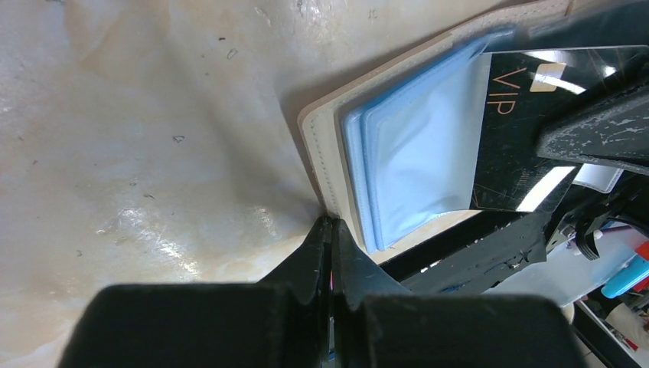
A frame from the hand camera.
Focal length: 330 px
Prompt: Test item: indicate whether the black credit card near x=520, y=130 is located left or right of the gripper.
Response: Confirmed: right.

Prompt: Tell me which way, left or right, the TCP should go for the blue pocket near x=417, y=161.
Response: Right, I think.

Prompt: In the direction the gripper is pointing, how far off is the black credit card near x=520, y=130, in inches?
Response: Approx. 0.8 in.

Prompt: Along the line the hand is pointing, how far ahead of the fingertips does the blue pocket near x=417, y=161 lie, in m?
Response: 0.015 m in the pointing direction.

